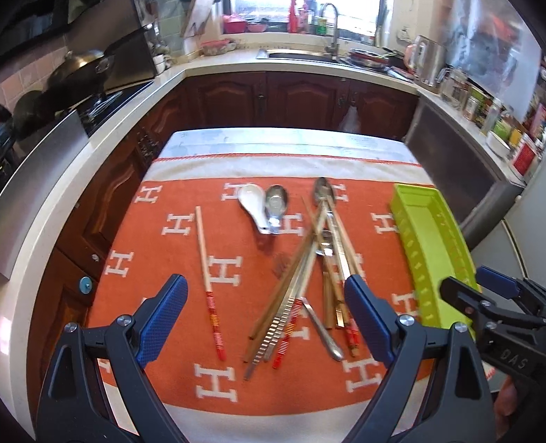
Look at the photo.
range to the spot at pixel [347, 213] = 0.356 metres.
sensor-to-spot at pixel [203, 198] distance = 0.364 metres.
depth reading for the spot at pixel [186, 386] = 0.185 metres.
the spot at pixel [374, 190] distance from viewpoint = 0.394 metres.
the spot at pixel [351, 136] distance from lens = 0.529 metres.
